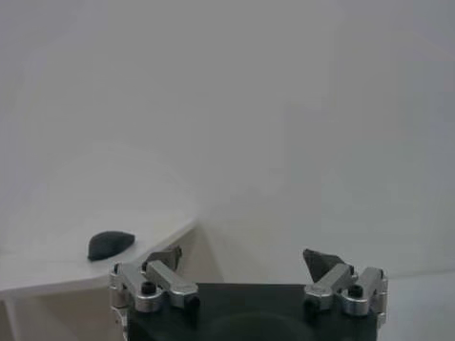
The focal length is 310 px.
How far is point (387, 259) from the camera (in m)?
0.666
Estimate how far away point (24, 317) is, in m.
0.931
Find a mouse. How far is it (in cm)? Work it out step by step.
Position in the image: (110, 242)
Edges: (89, 245), (130, 245)
Span in pixels = 130 − 89 = 41 px
True span ≈ 7.1 cm
Distance from the camera = focal length × true span / span in pixels = 310 × 7.1 / 41 = 53.7 cm
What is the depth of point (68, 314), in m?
0.897
